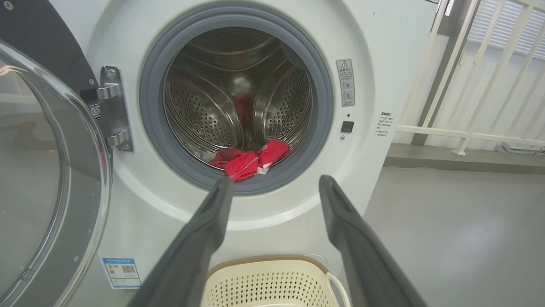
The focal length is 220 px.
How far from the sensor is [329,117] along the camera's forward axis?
0.411m

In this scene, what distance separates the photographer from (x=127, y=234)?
45.7 cm

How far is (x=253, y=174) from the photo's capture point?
503mm

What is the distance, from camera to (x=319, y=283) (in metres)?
0.522

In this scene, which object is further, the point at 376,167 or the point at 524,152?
the point at 524,152

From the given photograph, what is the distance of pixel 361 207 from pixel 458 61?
1.469m

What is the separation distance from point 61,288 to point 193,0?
375 mm

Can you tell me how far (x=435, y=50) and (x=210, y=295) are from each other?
1.713m

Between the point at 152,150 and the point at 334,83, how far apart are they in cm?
34.5

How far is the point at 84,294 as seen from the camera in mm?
537

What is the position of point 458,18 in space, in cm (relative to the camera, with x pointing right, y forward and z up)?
(111.3, 122.8, 80.5)

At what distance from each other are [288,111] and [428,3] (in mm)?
475

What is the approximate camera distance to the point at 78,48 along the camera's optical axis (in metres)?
0.258

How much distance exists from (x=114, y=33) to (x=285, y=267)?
569mm

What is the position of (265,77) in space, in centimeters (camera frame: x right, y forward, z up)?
(-1.9, 70.1, 24.1)

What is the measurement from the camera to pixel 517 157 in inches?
57.96

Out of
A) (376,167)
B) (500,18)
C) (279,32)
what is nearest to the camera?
(279,32)

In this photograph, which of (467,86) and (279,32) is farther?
(467,86)

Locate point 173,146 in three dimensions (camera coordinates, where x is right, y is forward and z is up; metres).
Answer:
(-0.182, 0.416, 0.013)

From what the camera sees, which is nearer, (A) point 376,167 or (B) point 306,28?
(B) point 306,28

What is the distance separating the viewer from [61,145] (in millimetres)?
228

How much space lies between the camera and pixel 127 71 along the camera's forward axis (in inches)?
13.18

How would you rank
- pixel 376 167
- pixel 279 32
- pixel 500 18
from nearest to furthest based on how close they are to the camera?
1. pixel 279 32
2. pixel 376 167
3. pixel 500 18
